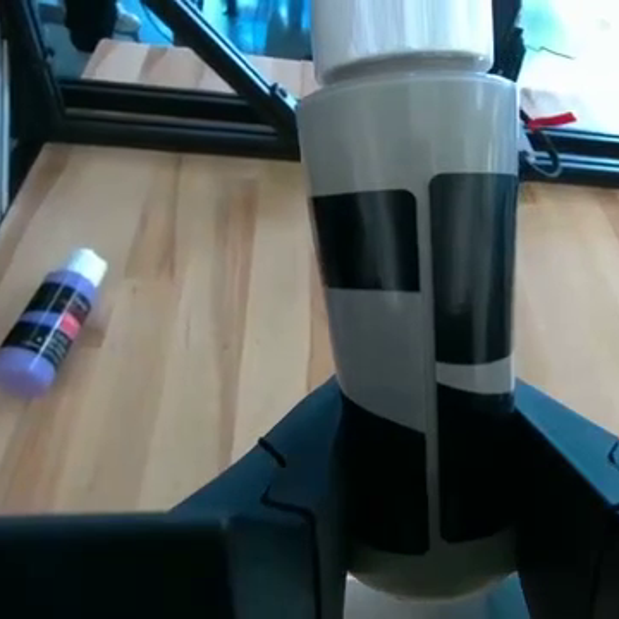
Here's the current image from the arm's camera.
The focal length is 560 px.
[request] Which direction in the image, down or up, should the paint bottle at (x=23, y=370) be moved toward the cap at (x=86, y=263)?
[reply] Up.
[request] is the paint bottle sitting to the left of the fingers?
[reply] Yep.
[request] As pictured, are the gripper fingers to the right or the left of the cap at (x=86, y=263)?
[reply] Right.
